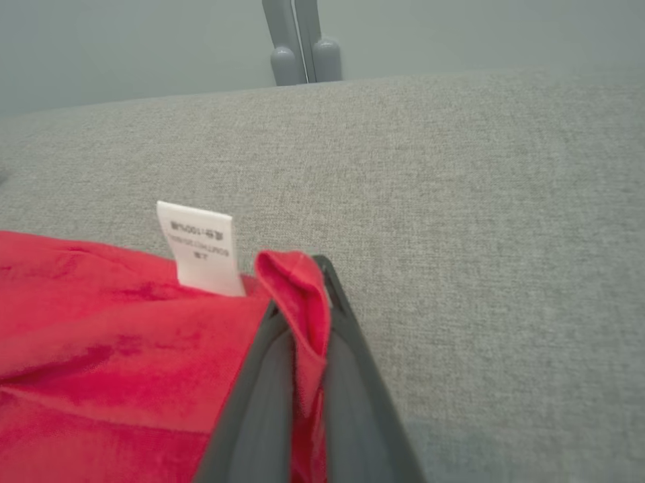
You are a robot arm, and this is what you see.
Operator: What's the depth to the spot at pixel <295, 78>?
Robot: Around 53 cm.
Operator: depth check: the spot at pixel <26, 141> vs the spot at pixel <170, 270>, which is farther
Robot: It's the spot at pixel <26, 141>.
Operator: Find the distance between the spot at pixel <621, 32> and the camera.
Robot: Around 44 cm.
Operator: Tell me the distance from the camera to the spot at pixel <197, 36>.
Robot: It's 49 cm away.
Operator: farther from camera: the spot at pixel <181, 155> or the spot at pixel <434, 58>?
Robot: The spot at pixel <434, 58> is farther.
